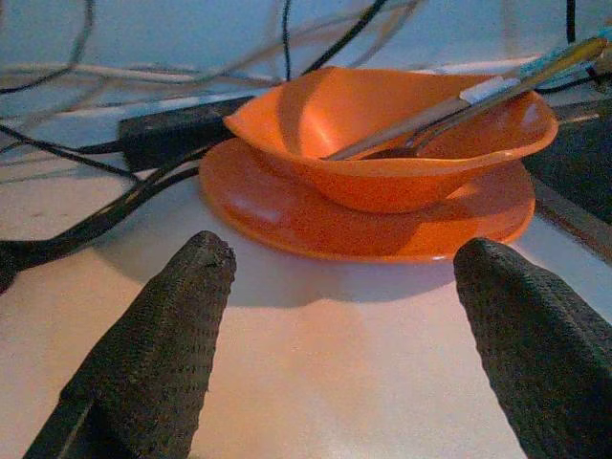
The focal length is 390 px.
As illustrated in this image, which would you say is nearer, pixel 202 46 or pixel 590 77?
pixel 202 46

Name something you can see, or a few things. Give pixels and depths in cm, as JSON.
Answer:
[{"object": "orange plate", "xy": [363, 224], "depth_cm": 23.1}]

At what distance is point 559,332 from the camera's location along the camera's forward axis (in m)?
0.064

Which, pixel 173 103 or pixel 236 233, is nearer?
pixel 236 233

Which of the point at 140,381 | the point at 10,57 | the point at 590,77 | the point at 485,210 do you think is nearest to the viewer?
the point at 140,381

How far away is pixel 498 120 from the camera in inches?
9.81

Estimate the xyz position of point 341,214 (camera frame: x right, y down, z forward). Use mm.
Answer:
(20, -10, 239)

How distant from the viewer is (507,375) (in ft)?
0.254

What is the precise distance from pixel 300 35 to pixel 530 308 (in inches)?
13.81

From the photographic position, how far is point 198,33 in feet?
1.118

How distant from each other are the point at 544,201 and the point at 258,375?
0.717ft

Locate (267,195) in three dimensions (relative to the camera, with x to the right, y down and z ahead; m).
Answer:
(-0.028, -0.024, 0.258)

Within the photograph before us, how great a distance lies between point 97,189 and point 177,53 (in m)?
0.142

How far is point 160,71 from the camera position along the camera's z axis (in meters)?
0.350

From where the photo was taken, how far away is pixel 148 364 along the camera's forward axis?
6.1 centimetres

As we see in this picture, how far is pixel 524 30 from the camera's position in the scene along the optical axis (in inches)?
16.23

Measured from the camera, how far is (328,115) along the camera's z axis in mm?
305
